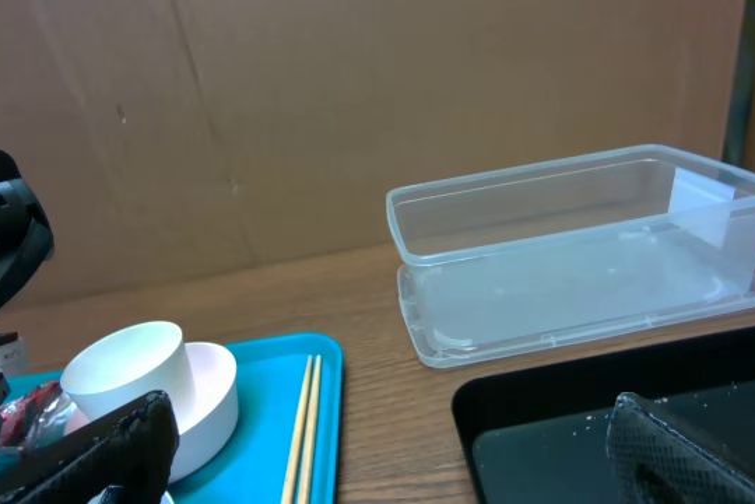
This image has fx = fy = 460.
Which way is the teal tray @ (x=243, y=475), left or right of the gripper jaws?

left

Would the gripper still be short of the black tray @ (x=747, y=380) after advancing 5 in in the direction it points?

yes

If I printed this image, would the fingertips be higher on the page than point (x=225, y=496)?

yes

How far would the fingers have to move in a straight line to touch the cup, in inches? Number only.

12.0

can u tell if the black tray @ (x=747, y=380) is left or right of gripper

right

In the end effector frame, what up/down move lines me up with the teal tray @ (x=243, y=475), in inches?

down: 8.0

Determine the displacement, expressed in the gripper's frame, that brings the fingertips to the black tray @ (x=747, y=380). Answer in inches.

right: 10.0, down: 5.8 and forward: 7.3

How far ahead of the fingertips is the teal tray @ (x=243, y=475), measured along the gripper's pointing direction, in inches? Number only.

5.9

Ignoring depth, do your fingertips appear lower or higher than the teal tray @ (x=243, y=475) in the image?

higher

